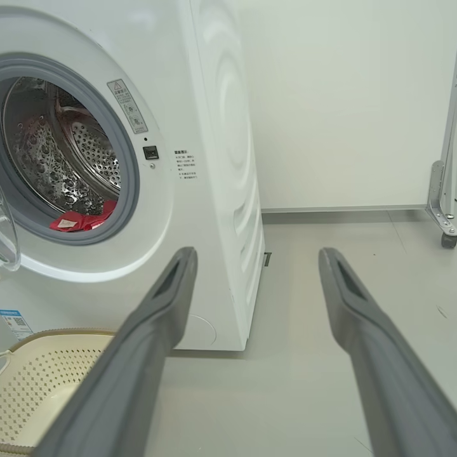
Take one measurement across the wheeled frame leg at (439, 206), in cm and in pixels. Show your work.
Real size ≈ 24.3 cm
Edge pixels: (431, 168), (448, 248)
Apparent size = sqrt((448 - 431)^2 + (248 - 168)^2) = 82 px
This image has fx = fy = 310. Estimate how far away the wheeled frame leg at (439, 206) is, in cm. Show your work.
Distance from the camera = focal length * real size / apparent size = 310 * 24.3 / 82 = 91.9 cm
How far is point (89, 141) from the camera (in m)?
0.648
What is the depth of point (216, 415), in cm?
55.0
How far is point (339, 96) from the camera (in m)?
0.863
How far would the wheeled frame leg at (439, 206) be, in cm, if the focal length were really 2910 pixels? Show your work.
Distance from the camera = focal length * real size / apparent size = 2910 * 24.3 / 82 = 862.4 cm
